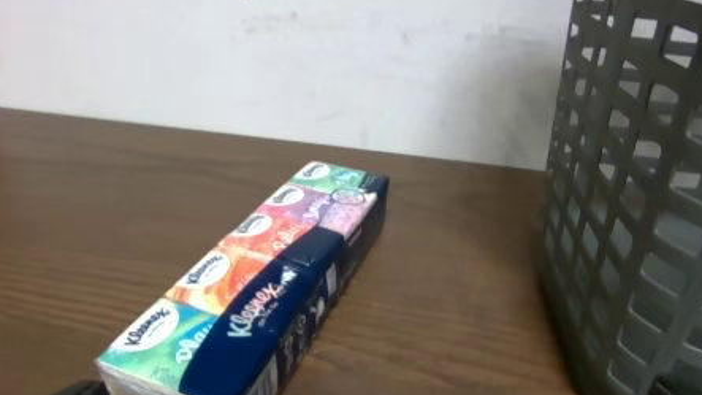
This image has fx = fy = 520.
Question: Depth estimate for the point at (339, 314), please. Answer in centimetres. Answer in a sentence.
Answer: It's 36.3 cm away.

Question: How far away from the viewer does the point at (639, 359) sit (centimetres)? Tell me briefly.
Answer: Close to 24.5 cm.

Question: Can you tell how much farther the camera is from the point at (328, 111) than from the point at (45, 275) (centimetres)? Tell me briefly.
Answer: Something like 23.5 cm.

